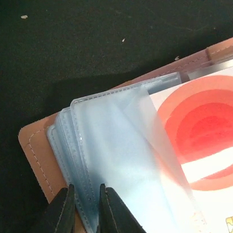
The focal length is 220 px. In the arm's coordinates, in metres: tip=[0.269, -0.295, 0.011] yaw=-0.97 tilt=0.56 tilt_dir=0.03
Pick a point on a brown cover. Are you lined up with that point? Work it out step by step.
Brown cover: at (37, 154)
Going straight down, the gripper lands at: (86, 198)
Gap right in the picture ≈ -0.021 m
Gap up in the picture ≈ 0.019 m
Picture right, in the arm's axes = (cos(yaw), sin(yaw)) = (cos(-0.97), sin(-0.97)) = (0.565, -0.825)
Picture up, in the arm's axes = (-sin(yaw), cos(yaw)) = (0.825, 0.565)
Move = gap right × picture right + gap up × picture up = -0.021 × (0.565, -0.825) + 0.019 × (0.825, 0.565) = (0.004, 0.028) m
New position = tip + move = (0.269, -0.295) + (0.004, 0.028) = (0.273, -0.267) m
Distance to move = √(0.004² + 0.028²) = 0.028 m
Lined up (within 0.02 m)? 0.028 ≥ 0.02, so no
